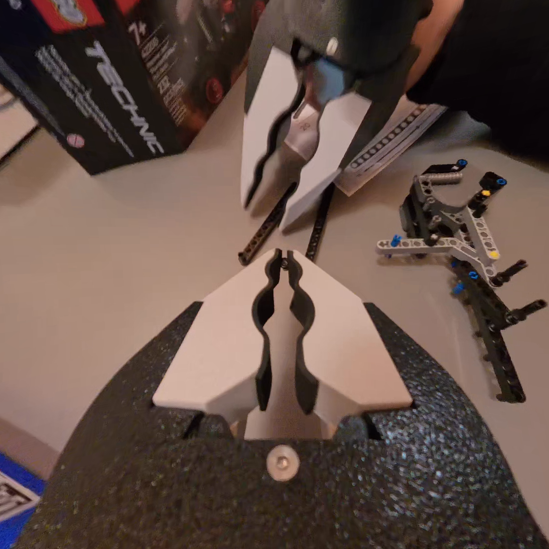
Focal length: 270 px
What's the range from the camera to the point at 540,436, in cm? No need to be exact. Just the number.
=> 16
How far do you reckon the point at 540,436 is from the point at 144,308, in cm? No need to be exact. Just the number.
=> 29
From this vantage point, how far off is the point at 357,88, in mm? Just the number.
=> 159
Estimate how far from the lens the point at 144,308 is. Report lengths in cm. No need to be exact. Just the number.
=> 21
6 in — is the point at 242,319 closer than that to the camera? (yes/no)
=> yes
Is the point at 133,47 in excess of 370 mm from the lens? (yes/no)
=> no
